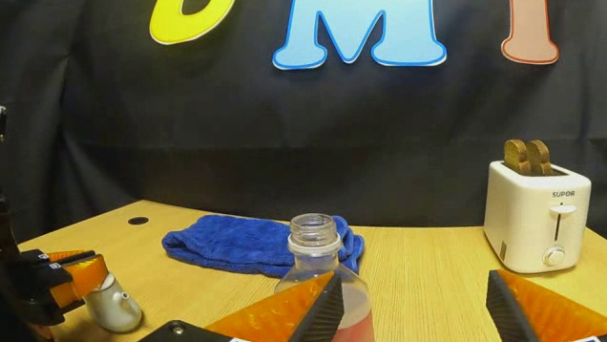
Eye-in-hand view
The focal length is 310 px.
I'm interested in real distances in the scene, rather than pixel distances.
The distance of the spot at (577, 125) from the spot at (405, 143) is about 0.376 m.
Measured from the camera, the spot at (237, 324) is 0.105 m away.
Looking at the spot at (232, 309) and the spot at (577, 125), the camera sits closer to the spot at (232, 309).
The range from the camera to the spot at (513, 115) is 0.491 m.
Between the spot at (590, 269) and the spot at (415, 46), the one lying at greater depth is the spot at (415, 46).
